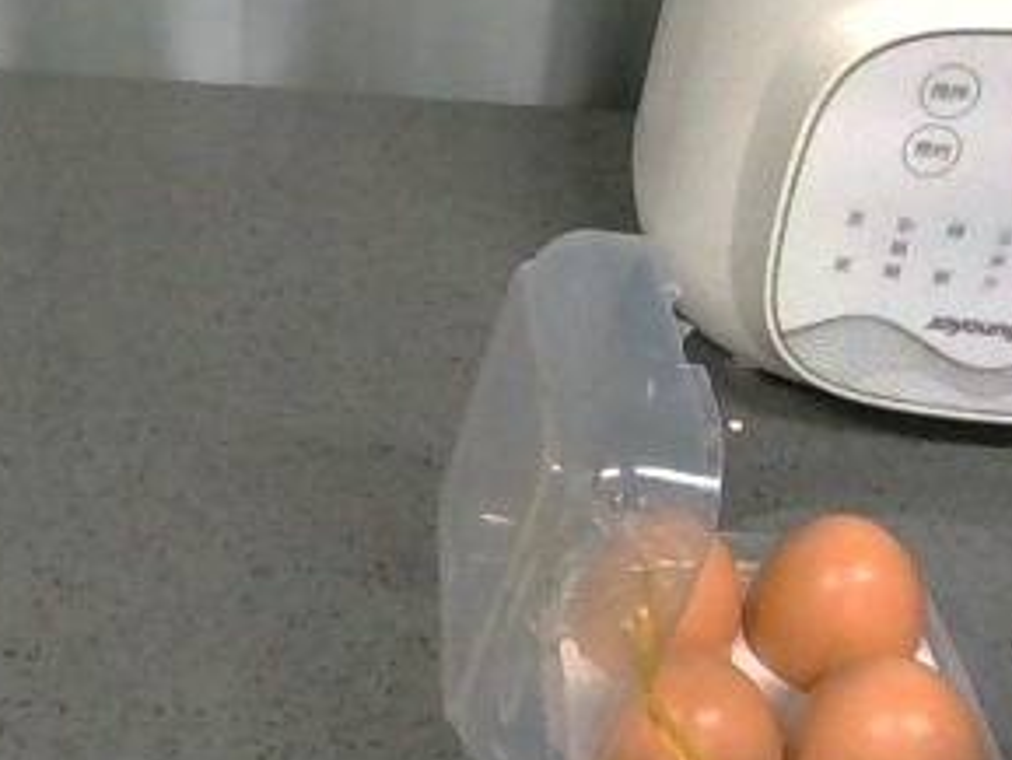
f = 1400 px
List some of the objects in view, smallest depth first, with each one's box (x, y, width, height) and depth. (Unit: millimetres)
1. brown egg: [571, 508, 147, 168]; 264 mm
2. brown egg: [669, 536, 73, 122]; 334 mm
3. brown egg: [742, 515, 182, 175]; 336 mm

